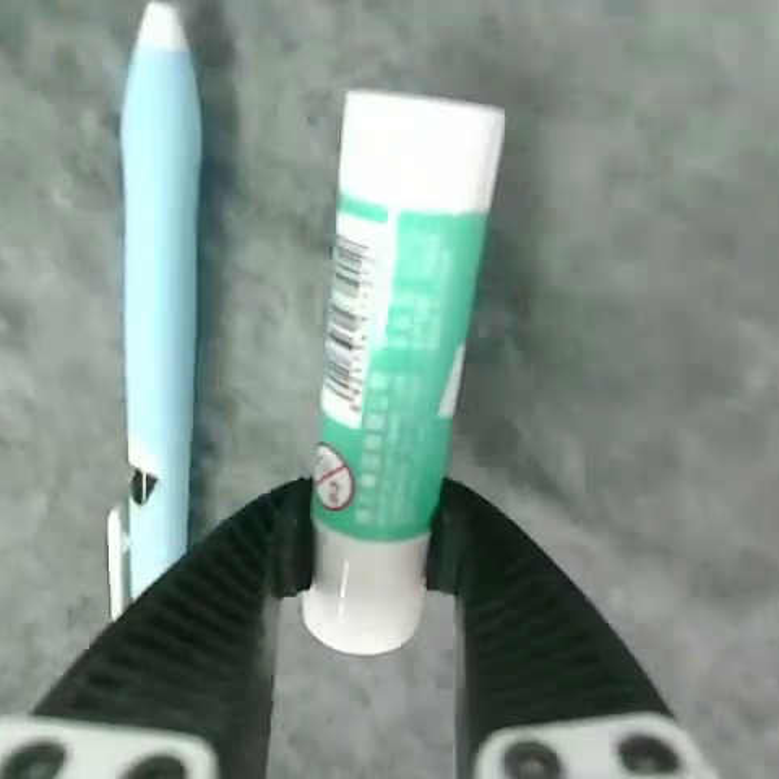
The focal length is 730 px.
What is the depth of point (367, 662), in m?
0.16
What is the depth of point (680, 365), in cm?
12.8
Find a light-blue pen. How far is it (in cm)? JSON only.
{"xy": [158, 276], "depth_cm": 11.4}
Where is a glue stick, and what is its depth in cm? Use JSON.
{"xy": [391, 351], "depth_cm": 10.0}
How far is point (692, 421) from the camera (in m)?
0.13
